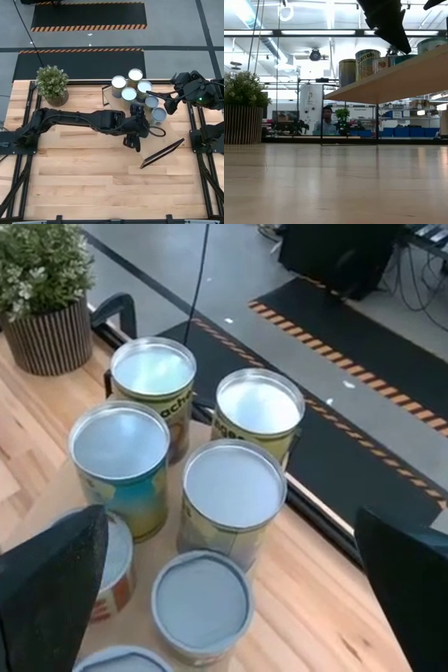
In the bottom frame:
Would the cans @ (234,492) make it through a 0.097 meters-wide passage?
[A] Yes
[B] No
[A] Yes

